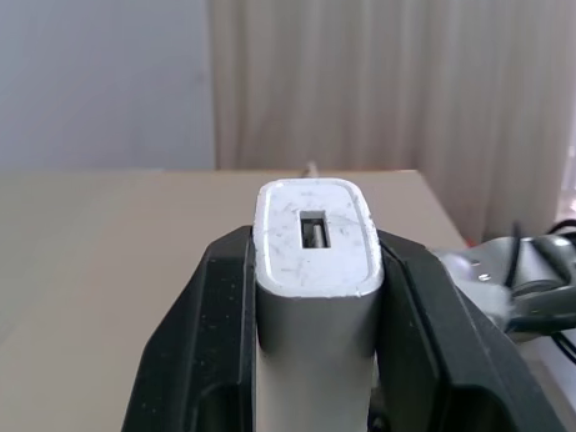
Q1. the depth at the white charger located at column 316, row 305?
A1. 0.080 meters.

Q2. Distance from the spot at pixel column 310, row 411 to the white charger located at column 316, row 305?
A2. 0.028 meters.

Q3. distance between the spot at pixel column 185, row 312 and the spot at pixel column 397, row 117?
A3. 1.493 meters.

Q4. Give me the depth of the spot at pixel column 536, row 312.
A4. 0.306 meters.

Q5. Tell me the distance from the camera to the spot at pixel column 402, row 331.
A5. 0.073 meters.

Q6. Find the depth of the spot at pixel column 185, row 312.
A6. 0.069 meters.

Q7. Give me the depth of the spot at pixel column 397, row 117.
A7. 1.489 meters.

